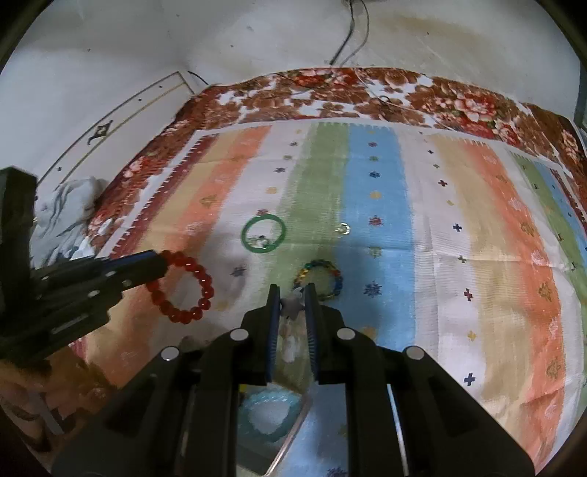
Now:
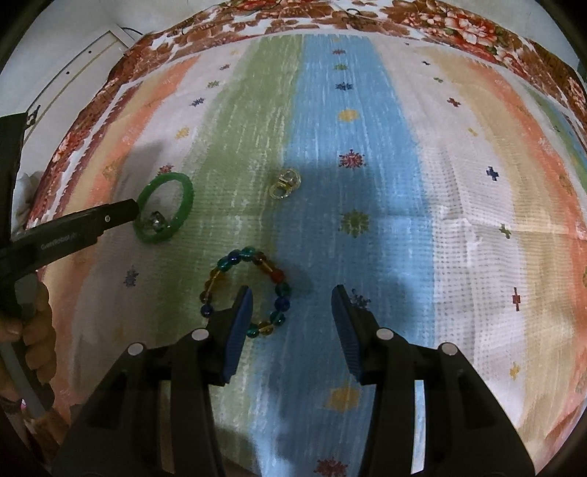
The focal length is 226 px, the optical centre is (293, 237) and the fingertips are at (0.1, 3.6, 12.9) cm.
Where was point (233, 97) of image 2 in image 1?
[305, 172]
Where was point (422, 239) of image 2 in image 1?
[408, 260]
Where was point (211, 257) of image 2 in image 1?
[300, 262]
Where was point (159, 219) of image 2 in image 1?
[265, 240]
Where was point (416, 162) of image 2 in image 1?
[410, 223]
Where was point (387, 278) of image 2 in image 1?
[390, 278]
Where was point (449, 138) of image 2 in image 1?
[432, 209]
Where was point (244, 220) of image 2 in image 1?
[319, 246]
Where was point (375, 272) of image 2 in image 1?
[383, 275]
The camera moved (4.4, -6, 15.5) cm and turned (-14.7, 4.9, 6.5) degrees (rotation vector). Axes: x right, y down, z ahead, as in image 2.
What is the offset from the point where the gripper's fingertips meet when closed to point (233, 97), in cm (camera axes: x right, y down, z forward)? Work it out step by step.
In image 1: (305, 172)
Lens distortion: too large to triangulate
Depth ≈ 24.2 cm
Right of the camera ≈ -7.8 cm
Down from the camera ≈ -18.0 cm
From the fingertips = (right, down, depth) - fingertips = (-7.8, -18.0, 24.2) - (0.1, 3.6, 12.9) = (-7.9, -21.6, 11.3) cm
Between the fingers? no
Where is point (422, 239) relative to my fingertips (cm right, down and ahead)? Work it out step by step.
In image 1: (408, 260)
Lens distortion: too large to triangulate
Depth ≈ 14.1 cm
Right of the camera ≈ 9.1 cm
Down from the camera ≈ 0.1 cm
From the fingertips = (right, down, depth) - fingertips = (9.1, 0.1, 14.1) - (0.1, 3.6, 12.9) = (9.0, -3.5, 1.2) cm
Between the fingers? no
